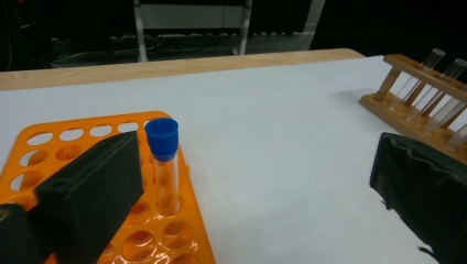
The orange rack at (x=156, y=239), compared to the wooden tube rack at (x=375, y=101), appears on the left side in the image.
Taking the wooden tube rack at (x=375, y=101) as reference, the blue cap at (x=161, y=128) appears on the left side in the photo.
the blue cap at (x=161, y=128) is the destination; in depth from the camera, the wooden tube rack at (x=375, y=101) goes closer
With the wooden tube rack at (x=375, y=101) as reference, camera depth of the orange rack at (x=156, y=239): closer.
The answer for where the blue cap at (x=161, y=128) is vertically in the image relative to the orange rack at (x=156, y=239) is up.
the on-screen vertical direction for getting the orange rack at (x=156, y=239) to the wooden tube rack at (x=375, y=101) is up
